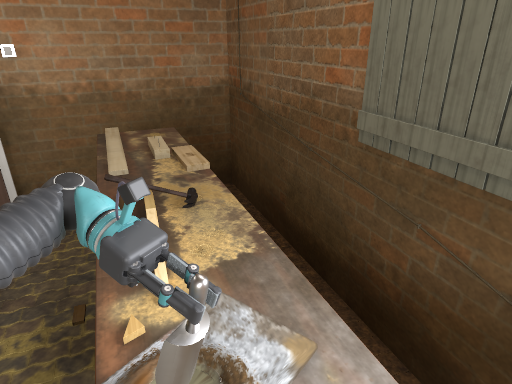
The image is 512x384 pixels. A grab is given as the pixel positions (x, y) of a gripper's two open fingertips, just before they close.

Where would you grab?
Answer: [[116, 331], [157, 328]]

